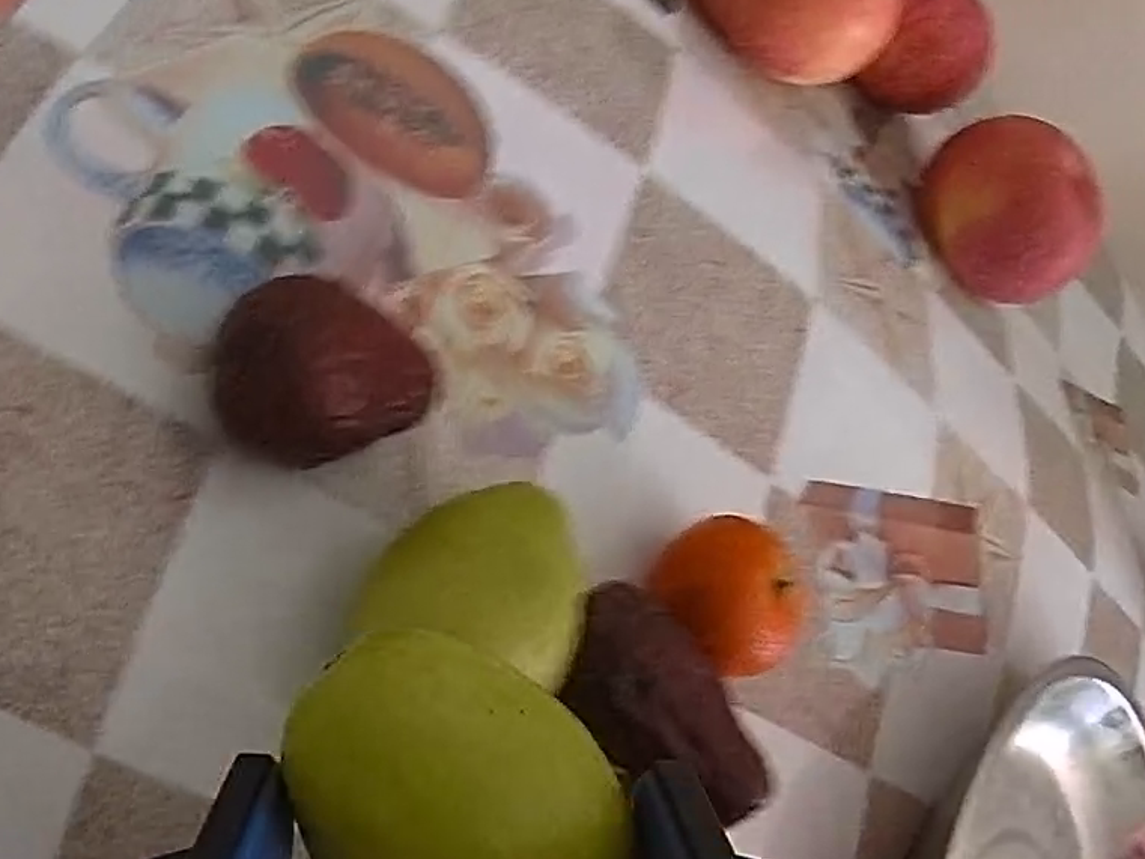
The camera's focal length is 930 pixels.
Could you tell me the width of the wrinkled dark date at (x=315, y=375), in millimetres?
About 35 millimetres.
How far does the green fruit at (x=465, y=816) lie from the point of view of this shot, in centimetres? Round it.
The green fruit at (x=465, y=816) sits about 10 centimetres away.
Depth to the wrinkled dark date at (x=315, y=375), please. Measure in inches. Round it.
About 6 inches.
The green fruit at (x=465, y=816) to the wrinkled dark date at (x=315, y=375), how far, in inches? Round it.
It comes to 3 inches.
